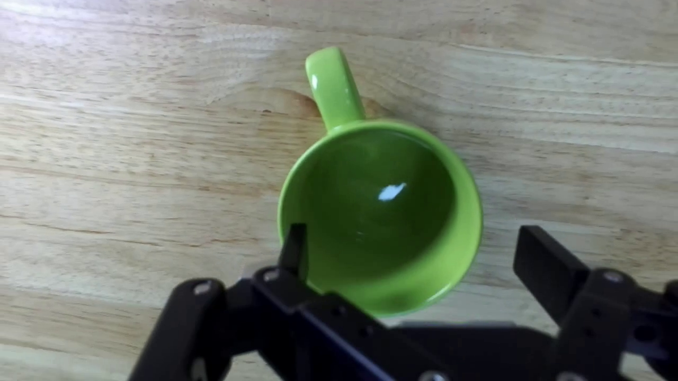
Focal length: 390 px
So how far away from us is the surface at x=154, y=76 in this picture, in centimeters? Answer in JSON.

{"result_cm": 24.8}

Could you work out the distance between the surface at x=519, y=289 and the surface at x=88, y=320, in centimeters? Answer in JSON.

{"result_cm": 32.1}

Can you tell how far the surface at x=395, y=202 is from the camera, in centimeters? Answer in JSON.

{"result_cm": 24.5}

